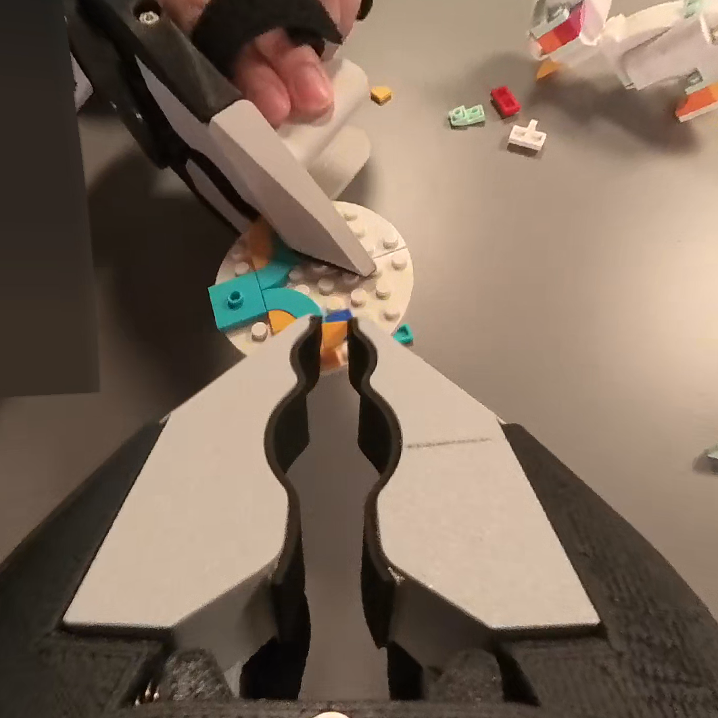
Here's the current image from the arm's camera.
Operator: Depth check: which is nearer the camera, the half-built bird seen at [648, 36] or the round plate seen at [380, 282]?
Robot: the round plate
Operator: camera to the point at [424, 404] distance pls
No need to be exact.
Robot: 10 centimetres
Operator: The point at [493, 189]: how much farther than the point at [230, 94]? No need to be exact.
Robot: 10 centimetres
Operator: The point at [556, 240] — depth? No need to be exact.
Robot: 25 centimetres
Operator: Could you estimate how far the point at [360, 653] is from the camera? No need to be exact.
Robot: 19 centimetres
Operator: Depth-wise, which is further back, the point at [495, 120] or the point at [576, 412]?
Robot: the point at [495, 120]
